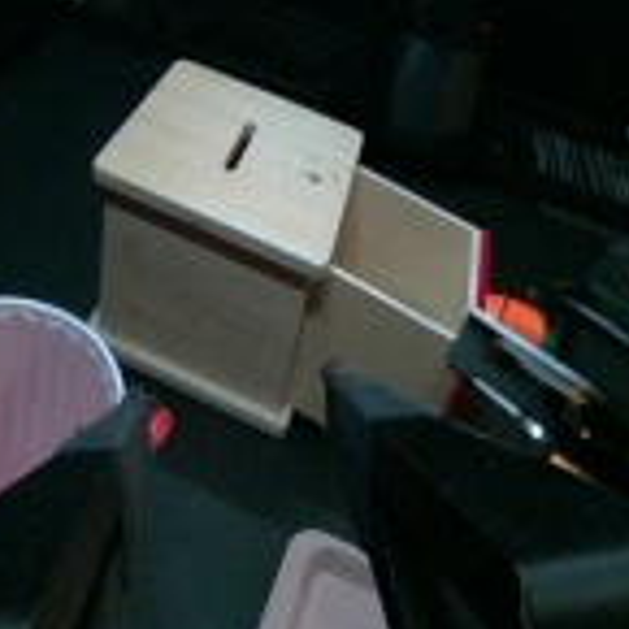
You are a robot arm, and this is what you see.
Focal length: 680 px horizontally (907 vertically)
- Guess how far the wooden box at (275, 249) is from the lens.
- around 411 mm
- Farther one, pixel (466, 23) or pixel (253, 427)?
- pixel (466, 23)
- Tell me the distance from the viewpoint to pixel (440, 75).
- around 717 mm
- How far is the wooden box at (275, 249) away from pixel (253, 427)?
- around 113 mm
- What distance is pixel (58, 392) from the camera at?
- around 315 mm
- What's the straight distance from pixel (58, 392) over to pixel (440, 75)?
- around 519 mm
